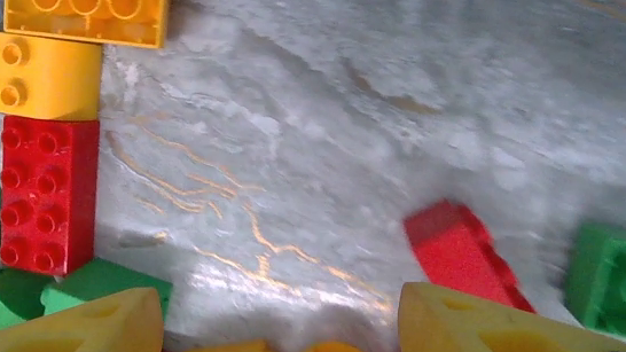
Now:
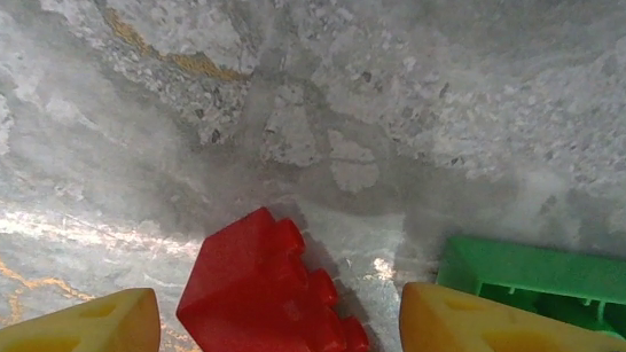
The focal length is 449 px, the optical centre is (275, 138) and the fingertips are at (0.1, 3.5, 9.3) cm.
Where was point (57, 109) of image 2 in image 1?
[312, 131]
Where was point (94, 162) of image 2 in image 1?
[331, 165]
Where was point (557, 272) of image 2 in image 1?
out of view
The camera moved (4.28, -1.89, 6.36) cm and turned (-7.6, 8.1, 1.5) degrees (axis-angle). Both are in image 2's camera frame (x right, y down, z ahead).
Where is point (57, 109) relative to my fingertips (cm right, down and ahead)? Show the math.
Same point in image 1: (312, 131)
Lens distortion: small
Corrected for the turn = (312, 131) rotated by (7.6, -8.1, -1.5) degrees = (247, 71)
Parallax in x = 247 - 57 = 190 px
Pixels from centre = 247 - 275 = -28 px
Depth = (focal length * move right - pixels from centre * move ahead) / parallax = (449 * 4.28 - (-28) * 6.36) / 190 = (1921.72 - (-178.08)) / 190 = 2099.8 / 190 = 11.1 cm
Right of the camera = (x - centre x) * depth / focal length = (57 - 275) * 11.1 / 449 = -5.4 cm
Down from the camera = (y - centre y) * depth / focal length = (109 - 138) * 11.1 / 449 = -0.7 cm
Offset = (right, down, depth) - fingertips = (-5.4, -0.7, 11.1) - (0.1, 3.5, 9.3) = (-5.5, -4.2, 1.8) cm
Between the fingers? no
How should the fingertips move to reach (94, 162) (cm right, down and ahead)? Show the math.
Same point in image 1: (331, 165)
Lens distortion: small
Corrected for the turn = (331, 165) rotated by (7.6, -8.1, -1.5) degrees = (267, 105)
Parallax in x = 267 - 94 = 173 px
Pixels from centre = 267 - 275 = -8 px
Depth = (focal length * move right - pixels from centre * move ahead) / parallax = (449 * 4.28 - (-8) * 6.36) / 173 = (1921.72 - (-50.88)) / 173 = 1972.6 / 173 = 11.4 cm
Right of the camera = (x - centre x) * depth / focal length = (94 - 275) * 11.4 / 449 = -4.6 cm
Down from the camera = (y - centre y) * depth / focal length = (162 - 138) * 11.4 / 449 = 0.6 cm
Offset = (right, down, depth) - fingertips = (-4.6, 0.6, 11.4) - (0.1, 3.5, 9.3) = (-4.7, -2.9, 2.1) cm
Between the fingers? no
